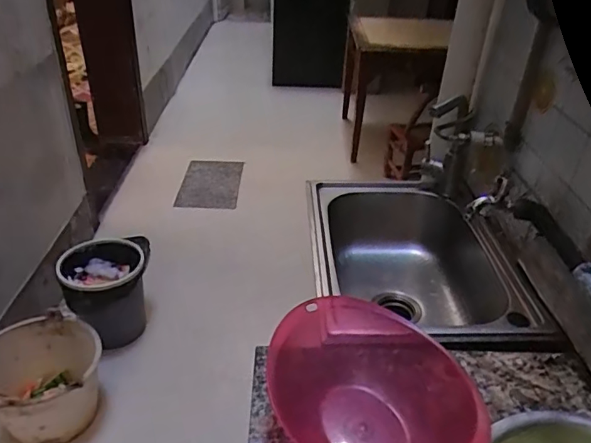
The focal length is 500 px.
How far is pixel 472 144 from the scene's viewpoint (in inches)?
37.26

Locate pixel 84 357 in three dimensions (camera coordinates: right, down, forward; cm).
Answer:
(-61.9, 40.0, 147.2)

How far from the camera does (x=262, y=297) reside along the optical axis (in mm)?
1672

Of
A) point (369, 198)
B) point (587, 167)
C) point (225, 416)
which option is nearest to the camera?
point (587, 167)

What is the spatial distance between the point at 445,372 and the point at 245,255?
1.085 metres

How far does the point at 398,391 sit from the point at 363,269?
49.7cm

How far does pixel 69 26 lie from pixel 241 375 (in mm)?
1752

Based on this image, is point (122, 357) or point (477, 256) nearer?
point (477, 256)

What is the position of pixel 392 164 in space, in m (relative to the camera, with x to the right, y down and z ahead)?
(0.460, -0.273, 2.383)

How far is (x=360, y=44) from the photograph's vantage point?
86.71 inches

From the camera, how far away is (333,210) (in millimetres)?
1147

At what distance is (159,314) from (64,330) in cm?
38.2

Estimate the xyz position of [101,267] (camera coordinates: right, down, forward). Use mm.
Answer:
(-612, 145, 1583)

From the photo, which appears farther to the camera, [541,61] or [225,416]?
[225,416]

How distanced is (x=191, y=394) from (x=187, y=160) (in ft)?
3.895

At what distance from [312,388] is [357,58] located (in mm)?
1954

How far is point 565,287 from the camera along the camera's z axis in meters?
0.809

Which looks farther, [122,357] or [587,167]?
[122,357]

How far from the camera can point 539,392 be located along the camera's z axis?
27.33 inches

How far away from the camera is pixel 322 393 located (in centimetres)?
68.2

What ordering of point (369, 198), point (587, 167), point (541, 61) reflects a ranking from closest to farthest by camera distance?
1. point (587, 167)
2. point (541, 61)
3. point (369, 198)

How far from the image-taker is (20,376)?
1.409 m

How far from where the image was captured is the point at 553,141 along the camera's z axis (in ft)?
2.747
